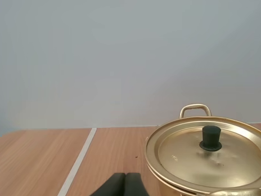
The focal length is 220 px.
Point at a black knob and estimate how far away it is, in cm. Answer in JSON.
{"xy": [211, 137], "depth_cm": 26.5}
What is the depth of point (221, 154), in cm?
26.3
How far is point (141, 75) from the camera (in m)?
0.442
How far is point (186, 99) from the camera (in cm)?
46.7
